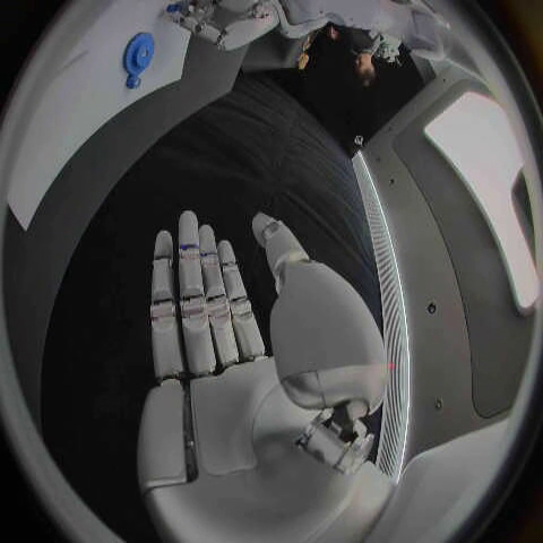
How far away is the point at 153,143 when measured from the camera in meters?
0.268
